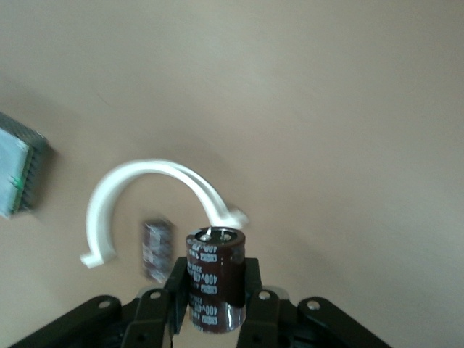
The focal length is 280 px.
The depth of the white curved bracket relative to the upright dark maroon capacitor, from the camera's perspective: farther.
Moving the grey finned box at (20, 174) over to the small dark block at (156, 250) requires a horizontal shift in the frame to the right.
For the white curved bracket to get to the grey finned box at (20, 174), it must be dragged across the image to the left.
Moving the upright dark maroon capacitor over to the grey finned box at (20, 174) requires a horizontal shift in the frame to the left.
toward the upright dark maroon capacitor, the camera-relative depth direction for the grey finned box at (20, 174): closer
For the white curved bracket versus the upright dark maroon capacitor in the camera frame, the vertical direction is up.
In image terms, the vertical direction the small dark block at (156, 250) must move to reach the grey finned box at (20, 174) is up.
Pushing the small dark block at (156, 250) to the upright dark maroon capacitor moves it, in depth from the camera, closer
